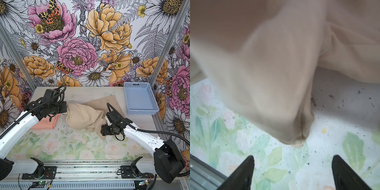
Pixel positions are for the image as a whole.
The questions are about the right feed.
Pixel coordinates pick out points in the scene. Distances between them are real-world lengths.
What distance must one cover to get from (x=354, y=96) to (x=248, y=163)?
0.457ft

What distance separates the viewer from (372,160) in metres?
0.130

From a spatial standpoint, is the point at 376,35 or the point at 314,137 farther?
the point at 314,137

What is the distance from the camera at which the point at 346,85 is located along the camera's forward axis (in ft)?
0.453

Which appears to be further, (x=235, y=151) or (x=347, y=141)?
(x=235, y=151)

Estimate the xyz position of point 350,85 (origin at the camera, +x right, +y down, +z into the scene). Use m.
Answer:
(0.088, -0.011, 0.136)

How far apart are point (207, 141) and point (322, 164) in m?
0.262

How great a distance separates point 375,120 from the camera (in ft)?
0.416

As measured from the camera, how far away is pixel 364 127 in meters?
0.132

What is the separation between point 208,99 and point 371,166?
1.042ft

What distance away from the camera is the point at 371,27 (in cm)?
12.3

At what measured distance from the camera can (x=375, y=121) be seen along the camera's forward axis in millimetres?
127

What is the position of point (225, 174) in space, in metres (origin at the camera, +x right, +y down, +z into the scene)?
(-0.135, 0.169, 0.246)

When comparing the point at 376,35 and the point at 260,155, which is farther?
the point at 260,155

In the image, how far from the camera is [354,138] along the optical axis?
13.8 centimetres

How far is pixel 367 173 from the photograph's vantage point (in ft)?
0.438

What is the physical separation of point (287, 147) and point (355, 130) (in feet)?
0.359

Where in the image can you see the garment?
(275, 65)
